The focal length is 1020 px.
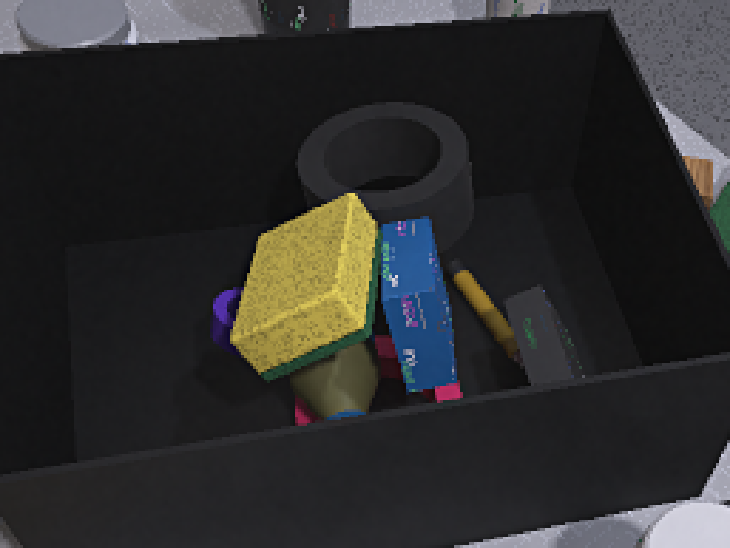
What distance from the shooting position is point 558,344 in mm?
642

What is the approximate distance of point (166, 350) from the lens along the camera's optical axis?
74.1cm

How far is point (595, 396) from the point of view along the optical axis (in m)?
0.526

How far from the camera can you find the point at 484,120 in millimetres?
772

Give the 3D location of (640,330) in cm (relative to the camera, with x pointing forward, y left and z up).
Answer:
(72.0, -20.0, -4.0)

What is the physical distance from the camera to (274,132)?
2.463ft

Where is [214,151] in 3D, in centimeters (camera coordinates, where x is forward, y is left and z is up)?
(75.6, 10.1, 8.3)

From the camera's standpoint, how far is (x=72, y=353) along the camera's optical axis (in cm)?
74.1

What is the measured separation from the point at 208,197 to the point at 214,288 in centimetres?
6.7

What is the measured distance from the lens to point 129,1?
99.6cm

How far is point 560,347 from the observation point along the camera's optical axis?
64.0cm
